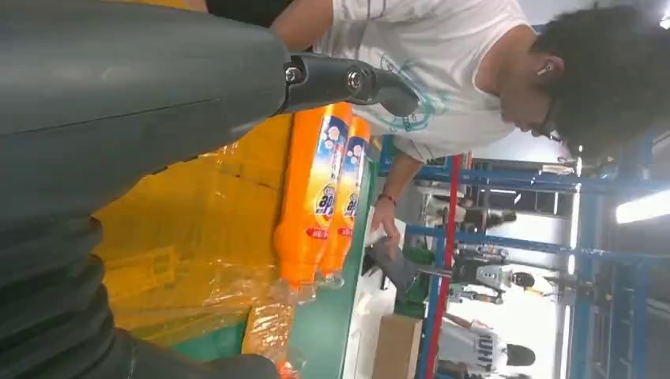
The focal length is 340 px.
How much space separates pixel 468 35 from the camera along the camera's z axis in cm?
56.5
